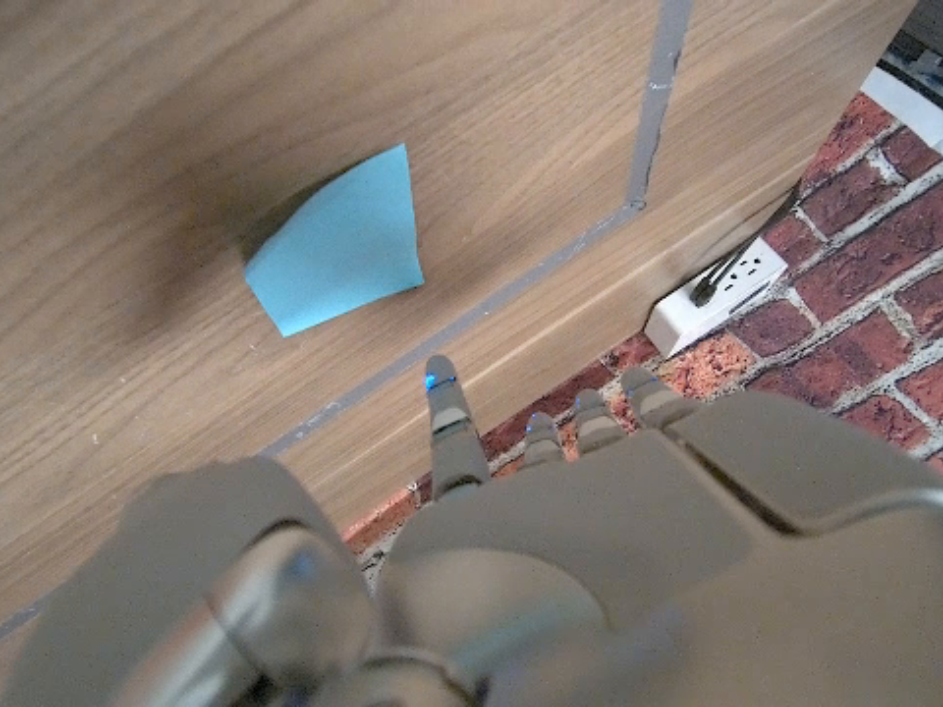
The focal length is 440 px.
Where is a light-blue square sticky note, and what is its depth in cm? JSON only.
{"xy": [334, 262], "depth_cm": 20.2}
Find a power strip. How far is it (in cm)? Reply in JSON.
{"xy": [680, 323], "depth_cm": 50.6}
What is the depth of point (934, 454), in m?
0.479
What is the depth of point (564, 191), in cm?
25.9
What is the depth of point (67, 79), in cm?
11.2
